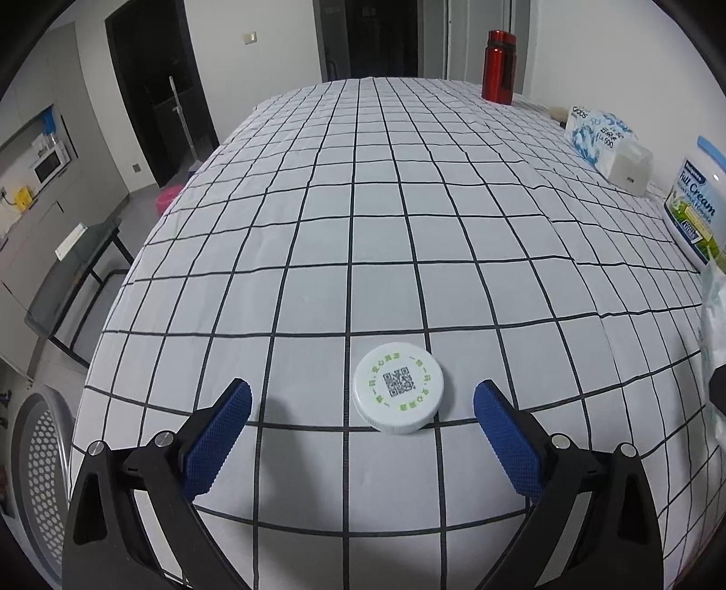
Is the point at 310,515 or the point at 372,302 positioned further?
the point at 372,302

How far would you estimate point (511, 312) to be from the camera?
138 mm

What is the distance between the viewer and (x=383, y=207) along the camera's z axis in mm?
197

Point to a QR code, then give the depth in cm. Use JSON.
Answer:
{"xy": [397, 389], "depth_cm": 10.7}

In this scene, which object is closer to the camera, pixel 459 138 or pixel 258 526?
pixel 258 526

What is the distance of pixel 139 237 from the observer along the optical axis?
152.5 cm

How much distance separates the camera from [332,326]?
0.460 ft

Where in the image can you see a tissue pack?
(599, 136)

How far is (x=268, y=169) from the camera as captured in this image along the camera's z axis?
0.836 feet

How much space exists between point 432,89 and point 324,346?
25.58 inches

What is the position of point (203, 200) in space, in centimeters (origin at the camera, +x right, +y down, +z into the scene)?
(-16.2, -10.4, 23.2)

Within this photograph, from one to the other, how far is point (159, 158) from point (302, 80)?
5.214 ft

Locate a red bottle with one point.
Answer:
(499, 66)

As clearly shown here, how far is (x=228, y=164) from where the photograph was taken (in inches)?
11.02

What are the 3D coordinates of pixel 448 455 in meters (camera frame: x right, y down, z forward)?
(0.035, 0.063, 0.100)

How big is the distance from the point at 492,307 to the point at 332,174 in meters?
0.180

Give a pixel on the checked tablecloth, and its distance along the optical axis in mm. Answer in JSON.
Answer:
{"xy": [354, 218], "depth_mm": 190}

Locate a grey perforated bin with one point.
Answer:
[41,472]

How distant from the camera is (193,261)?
0.583 ft

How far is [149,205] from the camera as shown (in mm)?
1795

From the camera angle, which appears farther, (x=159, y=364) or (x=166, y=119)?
(x=166, y=119)
